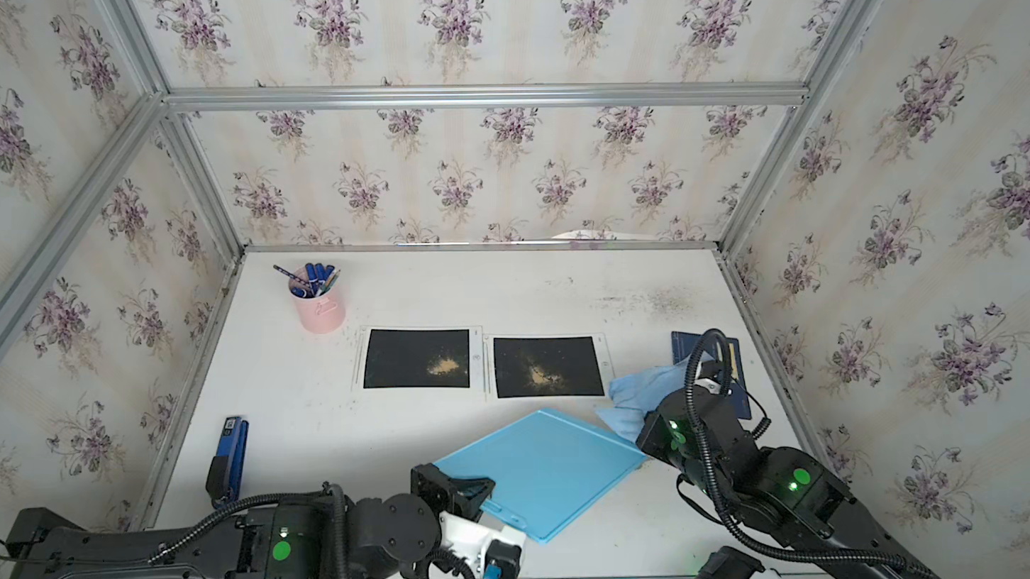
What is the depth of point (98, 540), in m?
0.455
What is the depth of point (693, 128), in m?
1.060
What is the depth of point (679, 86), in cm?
98.0
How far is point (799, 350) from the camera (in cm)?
105.2
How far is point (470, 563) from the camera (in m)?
0.507
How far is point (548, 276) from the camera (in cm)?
118.7
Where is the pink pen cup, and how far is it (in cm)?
(323, 313), 101.9 cm
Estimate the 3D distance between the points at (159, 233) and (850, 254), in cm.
125.4
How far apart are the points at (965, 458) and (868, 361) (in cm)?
19.9
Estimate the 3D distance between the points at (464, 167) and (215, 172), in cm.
53.4
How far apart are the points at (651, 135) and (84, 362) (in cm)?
109.5
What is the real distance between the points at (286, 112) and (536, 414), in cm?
74.7
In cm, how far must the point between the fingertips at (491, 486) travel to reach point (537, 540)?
10.7
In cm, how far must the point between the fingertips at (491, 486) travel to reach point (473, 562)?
13.3
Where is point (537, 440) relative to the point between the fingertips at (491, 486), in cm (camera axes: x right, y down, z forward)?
7.2, -2.2, 12.1
